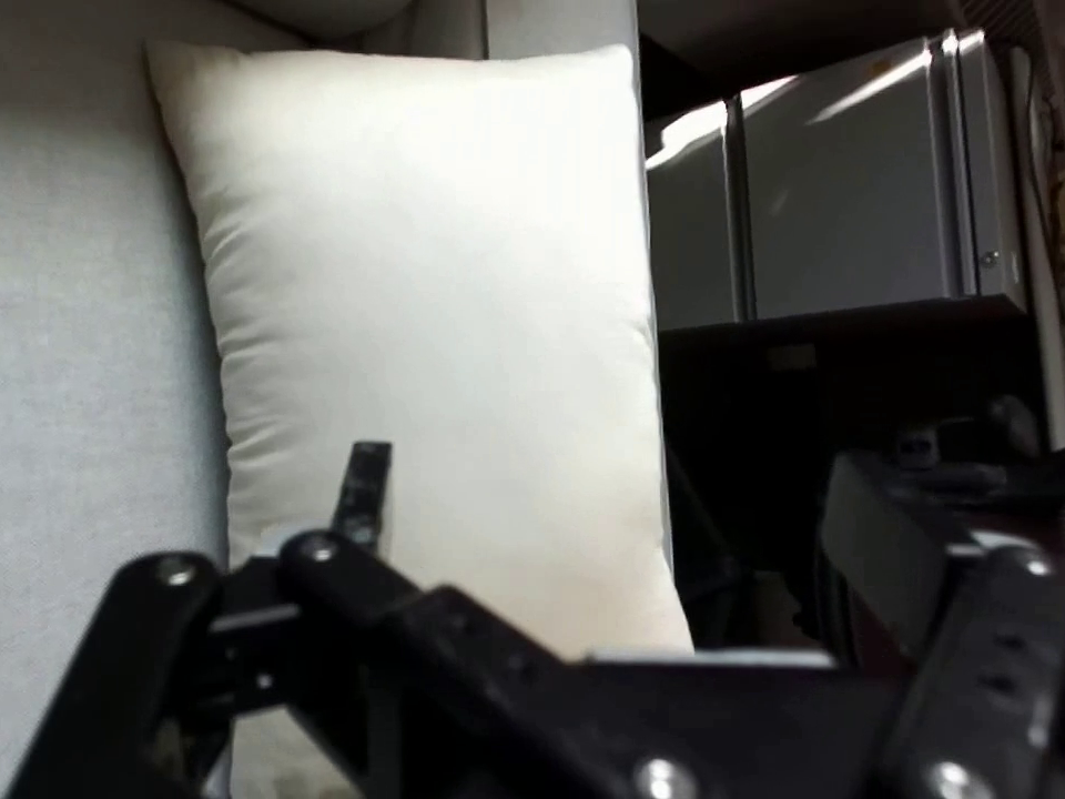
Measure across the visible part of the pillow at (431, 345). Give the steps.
True span ≈ 22.8 cm
Edges: (220, 366), (651, 324)
Span in pixels = √((651 − 220)² + (366 − 324)²) = 433 px
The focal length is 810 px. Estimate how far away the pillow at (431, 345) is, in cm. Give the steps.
Depth = focal length × true span / span in pixels = 810 × 22.8 / 433 = 42.7 cm
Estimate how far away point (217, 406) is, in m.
0.49
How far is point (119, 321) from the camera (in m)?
0.45
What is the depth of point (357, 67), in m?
0.43
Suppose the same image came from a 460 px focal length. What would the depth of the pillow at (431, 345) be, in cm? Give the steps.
Depth = focal length × true span / span in pixels = 460 × 22.8 / 433 = 24.2 cm
